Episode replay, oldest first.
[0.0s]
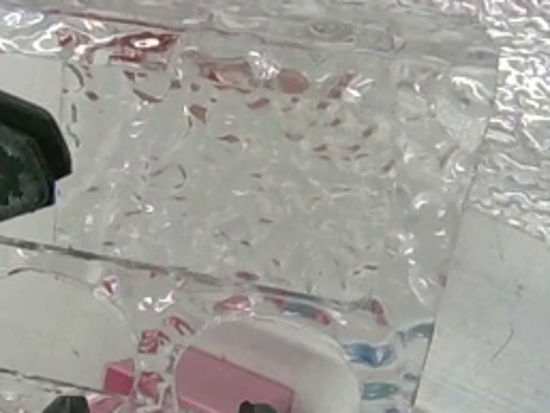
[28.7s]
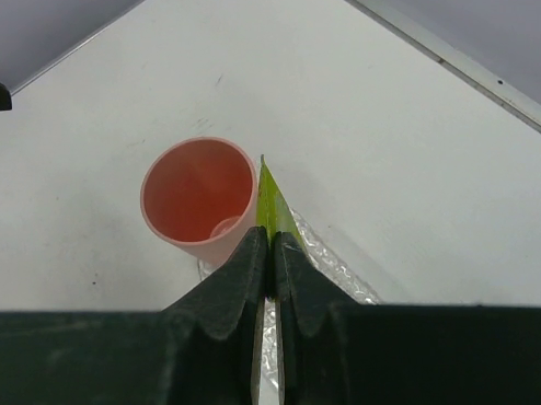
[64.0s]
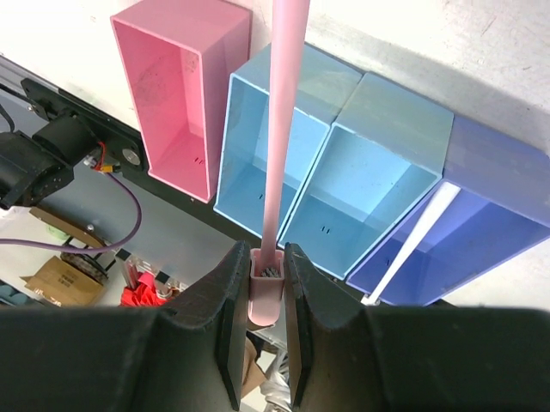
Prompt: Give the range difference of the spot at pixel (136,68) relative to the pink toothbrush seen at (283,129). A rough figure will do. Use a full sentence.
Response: From the viewpoint, the spot at pixel (136,68) is farther than the pink toothbrush seen at (283,129) by approximately 17 centimeters.

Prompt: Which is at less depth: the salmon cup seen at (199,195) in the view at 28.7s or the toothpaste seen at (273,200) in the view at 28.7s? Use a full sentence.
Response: The salmon cup seen at (199,195) in the view at 28.7s and the toothpaste seen at (273,200) in the view at 28.7s differ in depth, and the closer of them is the toothpaste.

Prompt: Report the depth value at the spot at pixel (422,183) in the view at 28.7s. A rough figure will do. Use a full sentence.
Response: From where the picture was taken, the spot at pixel (422,183) in the view at 28.7s is about 43 centimeters away.

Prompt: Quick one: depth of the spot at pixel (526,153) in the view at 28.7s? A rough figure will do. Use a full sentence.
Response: The distance between the camera and the spot at pixel (526,153) in the view at 28.7s comes out to 42 centimeters.

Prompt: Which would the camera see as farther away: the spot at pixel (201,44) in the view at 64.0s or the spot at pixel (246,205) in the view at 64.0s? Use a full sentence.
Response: For the spot at pixel (201,44) in the view at 64.0s versus the spot at pixel (246,205) in the view at 64.0s, the deeper object is the spot at pixel (246,205) in the view at 64.0s.

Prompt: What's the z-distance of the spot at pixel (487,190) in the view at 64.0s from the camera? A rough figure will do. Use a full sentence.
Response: The distance between the lens and the spot at pixel (487,190) in the view at 64.0s is 20 centimeters.

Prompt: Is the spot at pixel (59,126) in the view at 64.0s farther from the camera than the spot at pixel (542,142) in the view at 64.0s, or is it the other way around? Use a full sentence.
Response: Given the spot at pixel (59,126) in the view at 64.0s and the spot at pixel (542,142) in the view at 64.0s, the farther one from the lens is the spot at pixel (59,126) in the view at 64.0s.

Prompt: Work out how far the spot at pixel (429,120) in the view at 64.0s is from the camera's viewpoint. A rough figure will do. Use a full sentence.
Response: The scene depth at the spot at pixel (429,120) in the view at 64.0s is 23 centimeters.

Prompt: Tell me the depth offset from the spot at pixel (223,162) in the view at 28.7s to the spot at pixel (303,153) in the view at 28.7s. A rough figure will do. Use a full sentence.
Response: The extra depth of the spot at pixel (303,153) in the view at 28.7s over the spot at pixel (223,162) in the view at 28.7s is 11 centimeters.

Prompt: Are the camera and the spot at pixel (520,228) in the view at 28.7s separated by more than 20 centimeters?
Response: Yes

